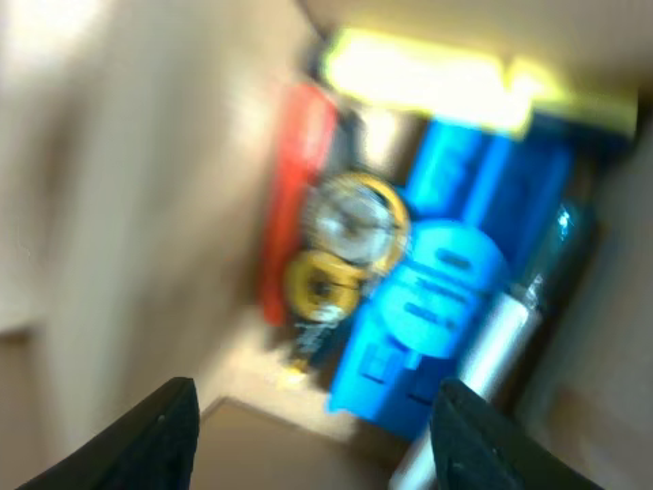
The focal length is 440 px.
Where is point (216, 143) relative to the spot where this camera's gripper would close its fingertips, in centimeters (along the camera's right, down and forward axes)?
(-3.4, -6.9, 5.7)

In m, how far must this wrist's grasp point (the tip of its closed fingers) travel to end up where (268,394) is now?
0.134

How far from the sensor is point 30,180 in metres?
0.211

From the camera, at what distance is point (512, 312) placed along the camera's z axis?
16.1 cm

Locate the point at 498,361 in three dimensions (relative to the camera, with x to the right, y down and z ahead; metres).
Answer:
(0.063, 0.043, 0.165)

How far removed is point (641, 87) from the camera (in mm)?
144

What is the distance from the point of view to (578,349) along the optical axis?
0.155 metres

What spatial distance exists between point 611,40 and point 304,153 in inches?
4.27

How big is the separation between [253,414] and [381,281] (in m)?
0.103

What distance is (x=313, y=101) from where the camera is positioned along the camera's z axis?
0.591 ft

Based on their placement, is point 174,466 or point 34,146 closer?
point 174,466

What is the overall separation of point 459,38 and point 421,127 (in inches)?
1.82

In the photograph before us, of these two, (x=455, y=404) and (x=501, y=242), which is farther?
(x=501, y=242)

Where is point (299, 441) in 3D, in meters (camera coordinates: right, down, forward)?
(-0.013, 0.094, 0.210)

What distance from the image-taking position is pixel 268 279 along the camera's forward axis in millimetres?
195

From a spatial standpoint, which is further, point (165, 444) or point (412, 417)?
point (412, 417)

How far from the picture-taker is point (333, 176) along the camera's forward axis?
18.4 cm

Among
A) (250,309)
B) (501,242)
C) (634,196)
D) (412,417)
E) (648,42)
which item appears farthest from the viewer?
(250,309)

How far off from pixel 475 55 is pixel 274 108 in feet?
0.256

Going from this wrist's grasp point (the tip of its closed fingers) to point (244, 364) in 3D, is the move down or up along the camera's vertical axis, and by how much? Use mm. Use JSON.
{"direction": "down", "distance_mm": 26}

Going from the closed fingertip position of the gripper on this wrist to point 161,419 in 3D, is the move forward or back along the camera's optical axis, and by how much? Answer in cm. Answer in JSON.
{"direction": "back", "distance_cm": 1.9}

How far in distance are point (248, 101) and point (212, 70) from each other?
2.6 centimetres

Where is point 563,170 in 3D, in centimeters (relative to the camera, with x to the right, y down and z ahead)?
(8.8, -2.8, 16.7)

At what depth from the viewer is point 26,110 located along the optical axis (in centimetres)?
20.1

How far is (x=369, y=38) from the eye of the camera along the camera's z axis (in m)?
0.171

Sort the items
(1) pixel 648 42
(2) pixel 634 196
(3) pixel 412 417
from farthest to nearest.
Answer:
(3) pixel 412 417, (2) pixel 634 196, (1) pixel 648 42

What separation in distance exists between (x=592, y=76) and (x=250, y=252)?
0.489ft
